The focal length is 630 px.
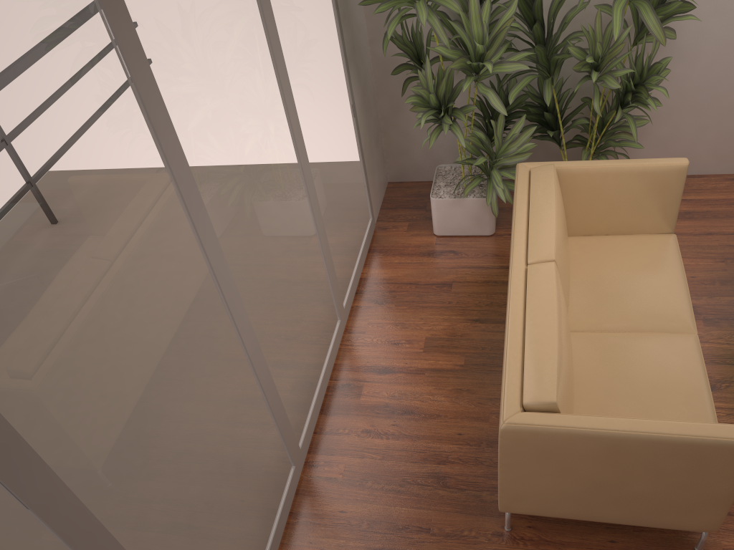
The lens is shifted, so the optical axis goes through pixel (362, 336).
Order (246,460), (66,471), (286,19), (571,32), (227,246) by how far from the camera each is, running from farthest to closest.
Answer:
(571,32), (286,19), (246,460), (227,246), (66,471)

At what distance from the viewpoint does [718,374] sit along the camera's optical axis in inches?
128

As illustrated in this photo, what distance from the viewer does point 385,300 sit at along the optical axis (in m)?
4.03

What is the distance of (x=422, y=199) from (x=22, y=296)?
369 cm

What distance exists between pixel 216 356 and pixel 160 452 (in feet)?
1.48

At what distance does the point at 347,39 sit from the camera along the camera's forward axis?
375 cm

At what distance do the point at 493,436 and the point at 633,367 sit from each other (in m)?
0.76

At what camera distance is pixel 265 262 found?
8.79 ft

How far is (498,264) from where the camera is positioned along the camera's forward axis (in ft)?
13.5

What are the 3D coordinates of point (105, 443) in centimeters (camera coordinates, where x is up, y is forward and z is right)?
(-29, 168, -68)

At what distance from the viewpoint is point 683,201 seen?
4.26 metres

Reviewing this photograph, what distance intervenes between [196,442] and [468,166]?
2.77 meters

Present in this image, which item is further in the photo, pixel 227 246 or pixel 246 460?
pixel 246 460

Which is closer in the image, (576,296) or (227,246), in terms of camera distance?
(227,246)

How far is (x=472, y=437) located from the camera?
3211mm

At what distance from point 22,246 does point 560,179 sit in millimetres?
2783

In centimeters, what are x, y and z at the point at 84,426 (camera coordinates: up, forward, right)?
(-23, 160, -70)

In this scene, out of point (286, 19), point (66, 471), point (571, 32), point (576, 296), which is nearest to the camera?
point (66, 471)

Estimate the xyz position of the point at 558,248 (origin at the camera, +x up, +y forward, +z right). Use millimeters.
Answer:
(404, 2892, 898)

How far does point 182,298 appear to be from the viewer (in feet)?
6.68

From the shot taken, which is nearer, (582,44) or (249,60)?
(249,60)

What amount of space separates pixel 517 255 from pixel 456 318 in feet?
3.13

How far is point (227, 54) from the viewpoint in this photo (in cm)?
228
